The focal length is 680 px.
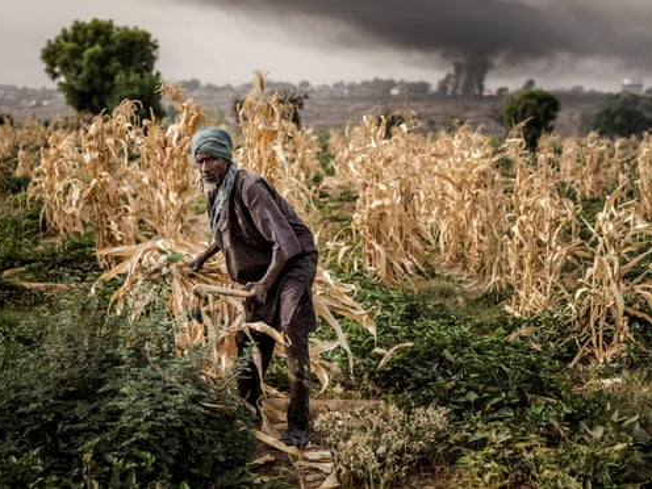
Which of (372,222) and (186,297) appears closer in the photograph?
(186,297)

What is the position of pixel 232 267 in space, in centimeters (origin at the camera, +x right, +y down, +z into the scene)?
(-51, 13, 373)

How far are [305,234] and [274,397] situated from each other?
4.12 ft

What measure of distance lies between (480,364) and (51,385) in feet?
8.01

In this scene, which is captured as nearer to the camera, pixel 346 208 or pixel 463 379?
pixel 463 379

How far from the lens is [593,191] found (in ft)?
47.8

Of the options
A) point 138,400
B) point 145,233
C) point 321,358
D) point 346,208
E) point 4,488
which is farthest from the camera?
point 346,208

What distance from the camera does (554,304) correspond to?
628 centimetres

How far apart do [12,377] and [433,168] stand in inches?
263

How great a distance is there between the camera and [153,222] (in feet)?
22.7

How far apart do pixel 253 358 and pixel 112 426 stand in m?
0.97

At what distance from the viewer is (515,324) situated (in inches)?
229

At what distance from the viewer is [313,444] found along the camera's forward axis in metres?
3.73

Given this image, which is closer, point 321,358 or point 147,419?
point 147,419

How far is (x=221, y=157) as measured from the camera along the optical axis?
354cm

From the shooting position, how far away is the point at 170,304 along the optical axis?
413 cm

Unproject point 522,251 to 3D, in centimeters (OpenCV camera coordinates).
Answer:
(191, 7, 662)

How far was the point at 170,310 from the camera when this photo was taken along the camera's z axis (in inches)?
183

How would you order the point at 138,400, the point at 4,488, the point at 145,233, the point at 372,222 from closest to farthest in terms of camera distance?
the point at 4,488 → the point at 138,400 → the point at 372,222 → the point at 145,233

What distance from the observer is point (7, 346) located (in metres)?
4.19

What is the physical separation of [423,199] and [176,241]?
4.89 metres

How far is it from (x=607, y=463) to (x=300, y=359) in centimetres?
157

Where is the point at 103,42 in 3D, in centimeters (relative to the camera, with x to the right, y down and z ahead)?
(-1406, -1274, 4341)
